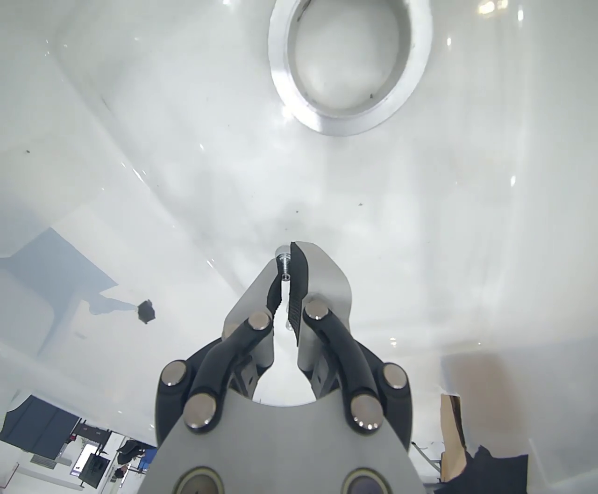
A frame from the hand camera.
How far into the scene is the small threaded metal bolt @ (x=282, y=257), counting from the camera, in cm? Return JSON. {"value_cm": 12.3}
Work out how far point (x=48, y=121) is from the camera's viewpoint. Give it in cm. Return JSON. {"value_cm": 10.7}
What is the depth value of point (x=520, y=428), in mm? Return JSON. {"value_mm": 126}
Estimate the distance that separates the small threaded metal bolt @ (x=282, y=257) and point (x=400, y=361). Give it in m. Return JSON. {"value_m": 0.176}
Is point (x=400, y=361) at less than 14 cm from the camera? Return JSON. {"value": false}
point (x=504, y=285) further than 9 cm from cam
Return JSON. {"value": true}
